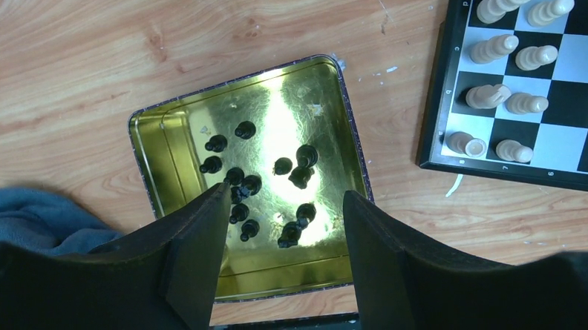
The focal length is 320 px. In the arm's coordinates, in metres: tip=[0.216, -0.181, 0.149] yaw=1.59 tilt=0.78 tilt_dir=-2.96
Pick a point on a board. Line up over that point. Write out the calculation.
Board: at (555, 131)
Spot straight below the gripper: (308, 164)
Error right in the picture ~ 0.180 m
Error up in the picture ~ 0.030 m
Picture right, in the arm's axes = (cos(yaw), sin(yaw)) = (cos(1.59), sin(1.59)) = (-0.019, 1.000)
Picture up, in the arm's axes = (-sin(yaw), cos(yaw)) = (-1.000, -0.019)
Move = error right * picture right + error up * picture up = 0.180 * (-0.019, 1.000) + 0.030 * (-1.000, -0.019) = (-0.033, 0.179) m
Goal = tip + move = (0.216, -0.181) + (-0.033, 0.179) = (0.183, -0.002) m
Length of the move = sqrt((-0.033)**2 + 0.179**2) = 0.182 m
Lined up already (within 0.02 m)? 0.182 >= 0.02, so no
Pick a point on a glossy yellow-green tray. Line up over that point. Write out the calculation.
Glossy yellow-green tray: at (291, 98)
Spot straight below the gripper: (308, 164)
Error right in the picture ~ -0.019 m
Error up in the picture ~ 0.053 m
Picture right, in the arm's axes = (cos(yaw), sin(yaw)) = (cos(1.59), sin(1.59)) = (-0.019, 1.000)
Picture up, in the arm's axes = (-sin(yaw), cos(yaw)) = (-1.000, -0.019)
Move = error right * picture right + error up * picture up = -0.019 * (-0.019, 1.000) + 0.053 * (-1.000, -0.019) = (-0.053, -0.020) m
Goal = tip + move = (0.216, -0.181) + (-0.053, -0.020) = (0.163, -0.201) m
Length of the move = sqrt((-0.053)**2 + (-0.020)**2) = 0.057 m
Lined up already (within 0.02 m)? 0.057 >= 0.02, so no
